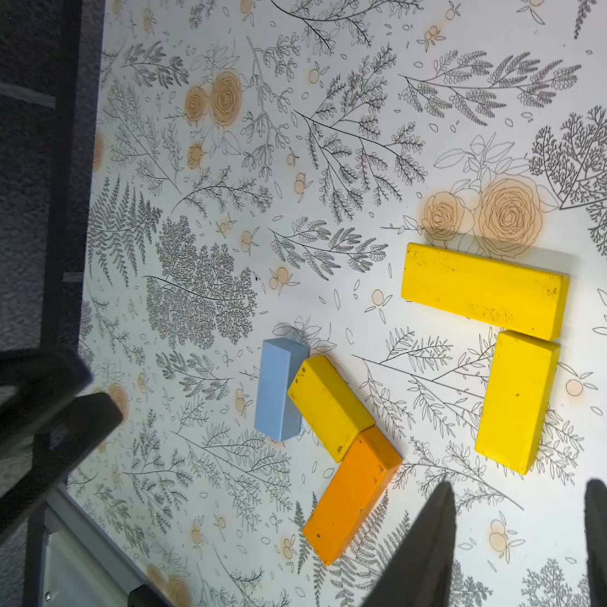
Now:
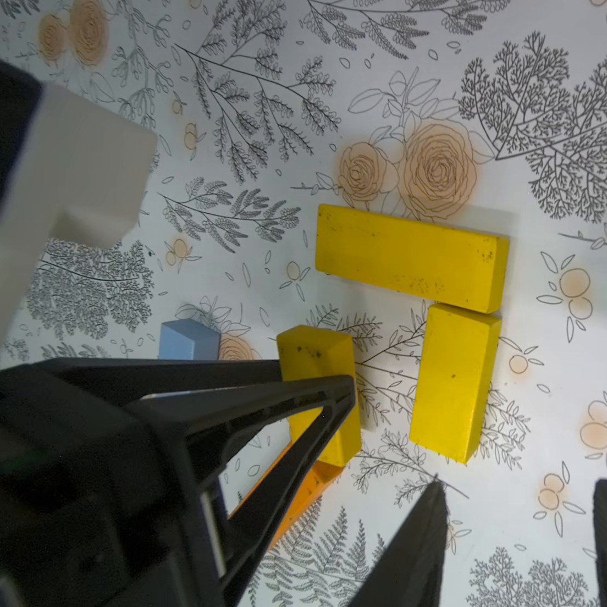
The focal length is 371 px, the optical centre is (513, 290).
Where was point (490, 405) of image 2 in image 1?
[547, 424]
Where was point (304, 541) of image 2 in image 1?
[369, 541]
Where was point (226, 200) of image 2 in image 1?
[324, 236]
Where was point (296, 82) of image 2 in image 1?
[391, 142]
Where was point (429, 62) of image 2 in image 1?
[505, 128]
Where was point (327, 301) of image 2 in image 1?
[405, 325]
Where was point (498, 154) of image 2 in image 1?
[562, 205]
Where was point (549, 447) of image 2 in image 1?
[601, 466]
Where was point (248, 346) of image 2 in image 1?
[333, 361]
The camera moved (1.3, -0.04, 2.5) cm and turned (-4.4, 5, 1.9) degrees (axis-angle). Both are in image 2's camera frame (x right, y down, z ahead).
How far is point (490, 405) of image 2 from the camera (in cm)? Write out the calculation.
In image 1: (547, 424)
Lens distortion: small, but non-square pixels can throw off triangulation
Depth by eye ≈ 17.1 cm
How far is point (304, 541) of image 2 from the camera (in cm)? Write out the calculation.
In image 1: (369, 541)
Lens distortion: small, but non-square pixels can throw off triangulation
Depth by eye ≈ 21.7 cm
